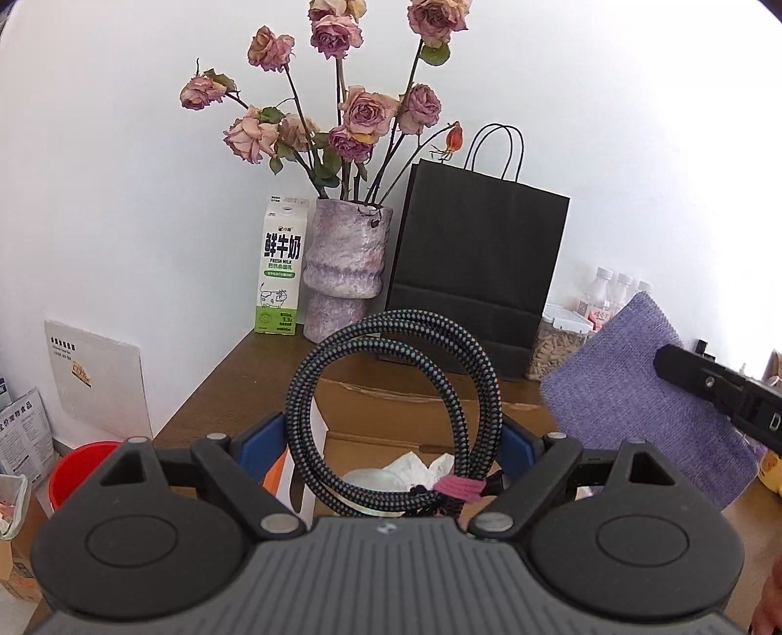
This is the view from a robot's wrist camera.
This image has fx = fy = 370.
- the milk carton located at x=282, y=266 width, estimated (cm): 6.9
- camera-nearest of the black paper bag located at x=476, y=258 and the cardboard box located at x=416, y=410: cardboard box
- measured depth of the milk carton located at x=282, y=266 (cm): 57.2
